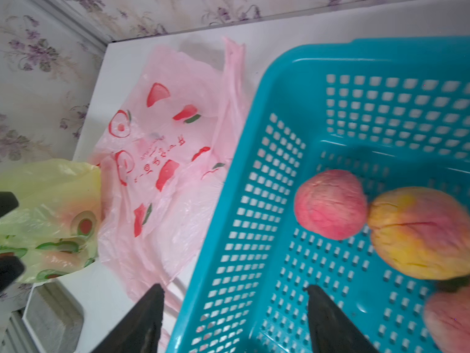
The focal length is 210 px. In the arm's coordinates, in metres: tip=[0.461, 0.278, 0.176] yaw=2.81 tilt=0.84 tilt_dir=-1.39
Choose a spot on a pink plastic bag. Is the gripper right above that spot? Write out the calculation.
Pink plastic bag: at (165, 149)
Going straight down, the gripper lands at: (302, 259)
Offset right in the picture ≈ -0.225 m
Offset up in the picture ≈ 0.161 m
Picture right, in the arm's axes = (cos(yaw), sin(yaw)) = (cos(2.81), sin(2.81)) = (-0.946, 0.326)
Picture up, in the arm's axes = (-sin(yaw), cos(yaw)) = (-0.326, -0.946)
Move = offset right * picture right + offset up * picture up = -0.225 * (-0.946, 0.326) + 0.161 * (-0.326, -0.946) = (0.160, -0.226) m
Target = tip + move = (0.461, 0.278) + (0.160, -0.226) = (0.621, 0.052) m
Distance to move = sqrt(0.160^2 + (-0.226)^2) = 0.277 m
Lined up (within 0.02 m)? 0.277 >= 0.02, so no
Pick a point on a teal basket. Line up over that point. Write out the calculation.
Teal basket: at (405, 112)
Going straight down, the gripper lands at: (302, 259)
Offset right in the picture ≈ 0.099 m
Offset up in the picture ≈ 0.115 m
Picture right, in the arm's axes = (cos(yaw), sin(yaw)) = (cos(2.81), sin(2.81)) = (-0.946, 0.326)
Picture up, in the arm's axes = (-sin(yaw), cos(yaw)) = (-0.326, -0.946)
Move = offset right * picture right + offset up * picture up = 0.099 * (-0.946, 0.326) + 0.115 * (-0.326, -0.946) = (-0.131, -0.077) m
Target = tip + move = (0.461, 0.278) + (-0.131, -0.077) = (0.330, 0.201) m
Distance to move = sqrt((-0.131)^2 + (-0.077)^2) = 0.152 m
Already lined up (within 0.02 m)? 0.152 >= 0.02, so no
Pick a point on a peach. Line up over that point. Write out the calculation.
Peach: at (425, 234)
Going straight down, the gripper lands at: (302, 259)
Offset right in the picture ≈ 0.097 m
Offset up in the picture ≈ 0.026 m
Picture right, in the arm's axes = (cos(yaw), sin(yaw)) = (cos(2.81), sin(2.81)) = (-0.946, 0.326)
Picture up, in the arm's axes = (-sin(yaw), cos(yaw)) = (-0.326, -0.946)
Move = offset right * picture right + offset up * picture up = 0.097 * (-0.946, 0.326) + 0.026 * (-0.326, -0.946) = (-0.100, 0.007) m
Target = tip + move = (0.461, 0.278) + (-0.100, 0.007) = (0.361, 0.285) m
Distance to move = sqrt((-0.100)^2 + 0.007^2) = 0.100 m
Already lined up (within 0.02 m)? 0.100 >= 0.02, so no
